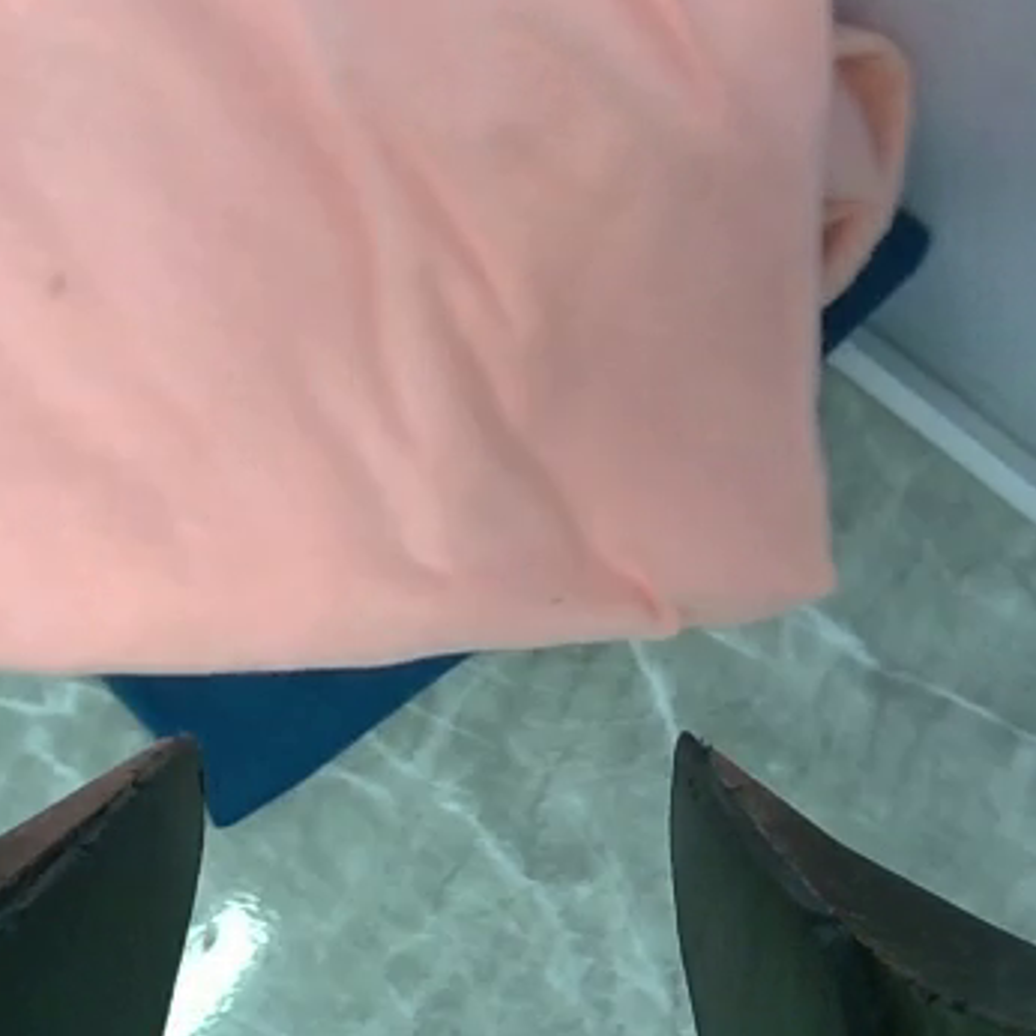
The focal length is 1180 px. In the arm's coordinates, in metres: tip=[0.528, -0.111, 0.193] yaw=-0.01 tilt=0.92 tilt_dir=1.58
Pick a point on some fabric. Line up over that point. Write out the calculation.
Fabric: pixel (384, 261)
Where the gripper would land: (474, 723)
Gap right in the picture ~ -0.018 m
Gap up in the picture ~ 0.106 m
Picture right, in the arm's axes = (cos(yaw), sin(yaw)) = (cos(-0.01), sin(-0.01)) = (1.000, -0.010)
Picture up, in the arm's axes = (-sin(yaw), cos(yaw)) = (0.010, 1.000)
Move = gap right * picture right + gap up * picture up = -0.018 * (1.000, -0.010) + 0.106 * (0.010, 1.000) = (-0.017, 0.106) m
Target = tip + move = (0.528, -0.111) + (-0.017, 0.106) = (0.511, -0.005) m
Distance to move = sqrt((-0.017)**2 + 0.106**2) = 0.107 m
Lined up before the move (within 0.02 m)? 0.107 >= 0.02, so no
